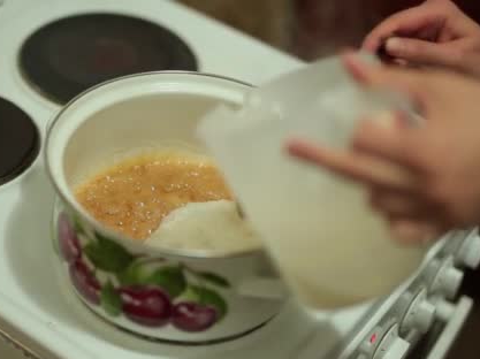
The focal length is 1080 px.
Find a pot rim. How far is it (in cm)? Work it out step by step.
Position in the image: (96, 222)
Opposite edges: (77, 96), (192, 259)
Apparent size = √((192 - 77)² + (259 - 96)²) = 199 px
Actual size ≈ 15.1 cm
Distance from the camera = focal length × actual size / apparent size = 1080 × 15.1 / 199 = 81.9 cm
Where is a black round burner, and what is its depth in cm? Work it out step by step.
Position in the image: (98, 53)
Opposite edges: (20, 62), (183, 44)
Apparent size = √((183 - 20)² + (62 - 44)²) = 164 px
Actual size ≈ 18.3 cm
Distance from the camera = focal length × actual size / apparent size = 1080 × 18.3 / 164 = 120.5 cm
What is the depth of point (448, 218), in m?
0.699
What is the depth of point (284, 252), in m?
0.745
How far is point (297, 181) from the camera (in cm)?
73.1
